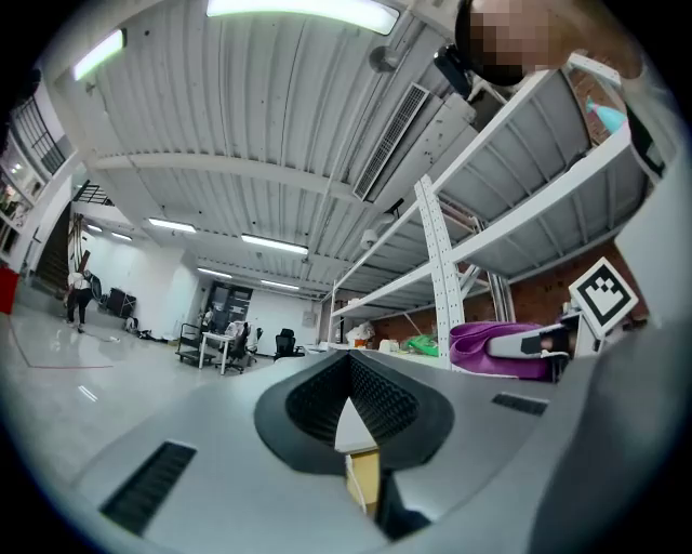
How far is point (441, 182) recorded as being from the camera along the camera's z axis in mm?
720

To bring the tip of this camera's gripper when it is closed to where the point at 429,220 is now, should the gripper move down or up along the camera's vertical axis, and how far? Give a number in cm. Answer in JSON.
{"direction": "up", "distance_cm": 32.3}

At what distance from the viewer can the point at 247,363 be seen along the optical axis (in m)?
3.601

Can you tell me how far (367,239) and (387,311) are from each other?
0.815 m

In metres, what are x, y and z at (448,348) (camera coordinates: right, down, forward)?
(0.377, 0.286, 0.518)

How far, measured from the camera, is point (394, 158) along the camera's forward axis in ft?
4.540

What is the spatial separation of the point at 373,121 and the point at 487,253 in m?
1.602

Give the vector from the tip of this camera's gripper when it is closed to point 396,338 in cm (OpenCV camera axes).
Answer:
(59.1, 74.5, 173.7)

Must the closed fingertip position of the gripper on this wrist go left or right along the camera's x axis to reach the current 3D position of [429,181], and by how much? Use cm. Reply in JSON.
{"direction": "right", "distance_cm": 48.2}

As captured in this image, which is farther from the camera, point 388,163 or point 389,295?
point 388,163

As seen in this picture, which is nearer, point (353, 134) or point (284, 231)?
point (353, 134)

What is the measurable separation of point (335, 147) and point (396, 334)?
228.6cm

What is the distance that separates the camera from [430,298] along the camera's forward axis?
1.250 m

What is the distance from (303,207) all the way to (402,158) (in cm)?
162.2

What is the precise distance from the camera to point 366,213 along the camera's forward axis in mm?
2493

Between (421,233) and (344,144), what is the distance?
42.28 inches

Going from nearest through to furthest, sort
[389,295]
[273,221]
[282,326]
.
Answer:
[389,295] < [273,221] < [282,326]

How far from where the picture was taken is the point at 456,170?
63.4cm

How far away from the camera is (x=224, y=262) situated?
4.641m

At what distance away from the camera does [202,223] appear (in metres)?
2.771

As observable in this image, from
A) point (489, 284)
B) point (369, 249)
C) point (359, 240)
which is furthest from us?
point (359, 240)

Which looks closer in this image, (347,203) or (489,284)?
(489,284)

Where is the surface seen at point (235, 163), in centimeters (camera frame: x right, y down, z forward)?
(-134.2, -130.6, 152.7)

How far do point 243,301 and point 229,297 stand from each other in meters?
0.567

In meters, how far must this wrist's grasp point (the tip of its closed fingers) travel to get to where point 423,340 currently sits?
0.847

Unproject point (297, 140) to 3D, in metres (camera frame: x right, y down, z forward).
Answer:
(-0.534, -1.450, 1.465)

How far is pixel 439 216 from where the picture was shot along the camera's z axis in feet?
2.350
